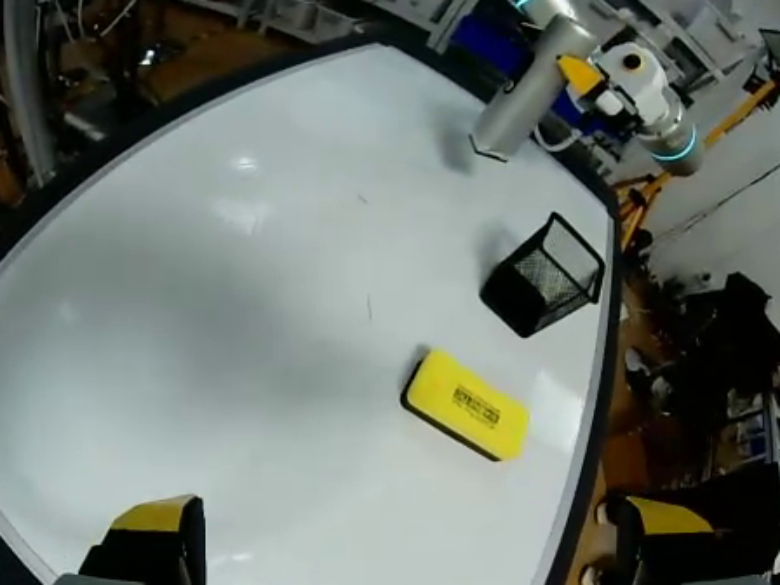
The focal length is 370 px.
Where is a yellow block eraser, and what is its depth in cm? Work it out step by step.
Location: (446, 394)
Opposite edges: (452, 435), (485, 383)
Size in the image = sqrt((485 - 452)^2 + (435 - 383)^2) = 62 px
Actual size ≈ 5.1 cm
Depth = focal length * actual size / size in the image = 370 * 5.1 / 62 = 30.4 cm
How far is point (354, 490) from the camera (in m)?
0.249
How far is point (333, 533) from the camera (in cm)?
23.0
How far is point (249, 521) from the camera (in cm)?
21.0
